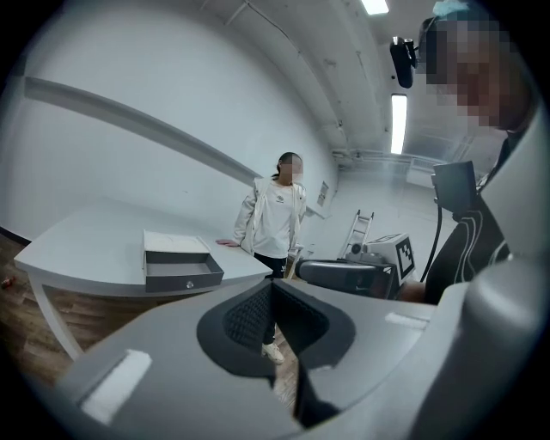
> Could you check if the spot at <328, 253> is closer to the camera than 4.9 meters?
Yes.
> Point to a ladder, then give the depth in metres. Not visible? Then just say "not visible".
<358, 229>, 2.84 meters
